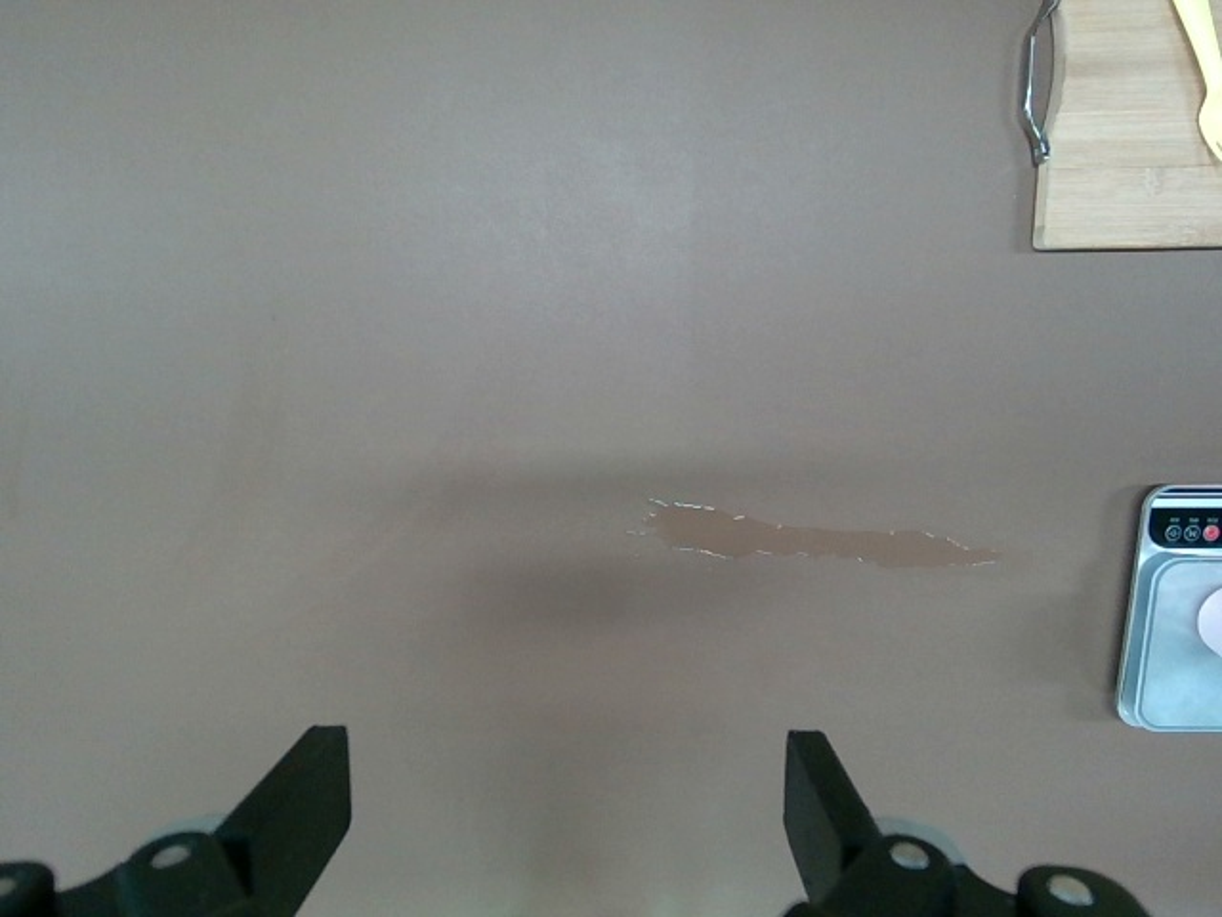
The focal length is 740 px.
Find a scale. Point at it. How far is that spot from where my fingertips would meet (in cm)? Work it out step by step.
Where the fingertips would meet: pixel (570, 746), depth ≈ 16.4 cm
Scale: pixel (1169, 692), depth ≈ 57.8 cm
Forward = object depth - fingertip depth = 57.8 - 16.4 = 41.4 cm
Right of the fingertips ≈ 44.6 cm
Down from the fingertips ≈ 11.6 cm
Straight-line distance = √(forward² + right² + down²) = √(41.4² + 44.6² + 11.6²) = 61.9 cm
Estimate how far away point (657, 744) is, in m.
0.627
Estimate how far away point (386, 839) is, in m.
0.649
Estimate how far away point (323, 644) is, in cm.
61.2
